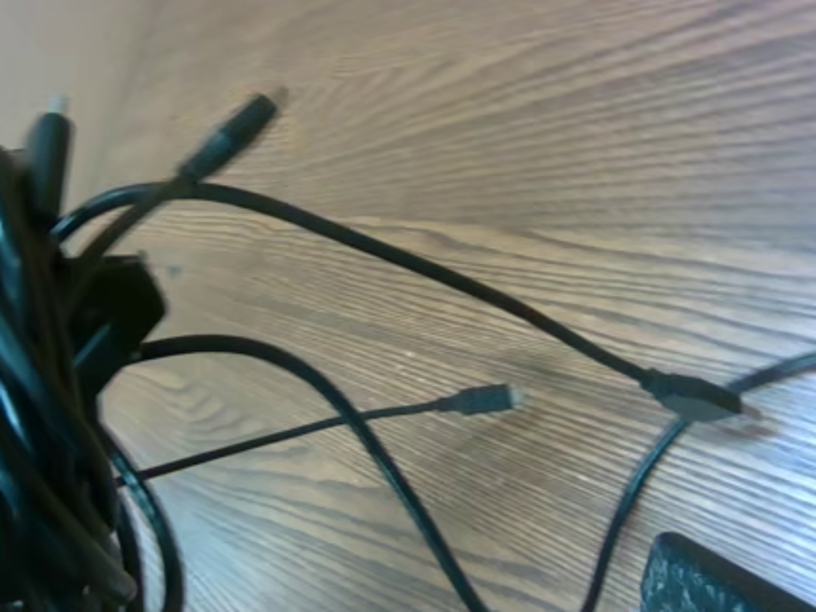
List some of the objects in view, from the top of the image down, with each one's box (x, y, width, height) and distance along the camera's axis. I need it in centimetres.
- black cable: [54, 182, 687, 239]; 24.4 cm
- black cable: [136, 384, 382, 96]; 32.5 cm

